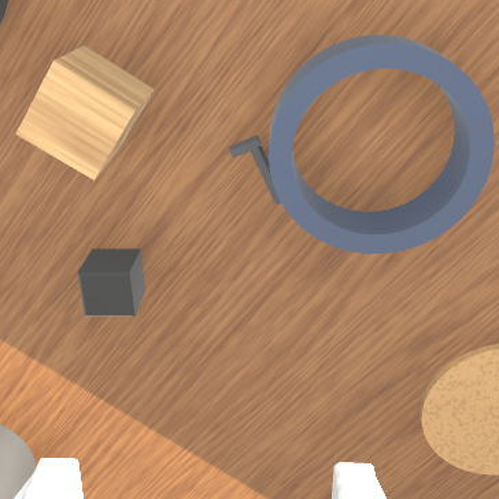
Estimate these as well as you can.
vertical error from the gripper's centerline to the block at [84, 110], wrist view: up: 3.6 cm
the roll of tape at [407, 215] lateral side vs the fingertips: right
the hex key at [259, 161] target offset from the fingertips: right: 0.7 cm, then up: 0.4 cm, then forward: 17.3 cm
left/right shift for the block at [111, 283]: left: 6.3 cm
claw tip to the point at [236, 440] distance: 25.5 cm
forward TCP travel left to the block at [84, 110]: 14.3 cm
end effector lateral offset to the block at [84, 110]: left: 6.3 cm
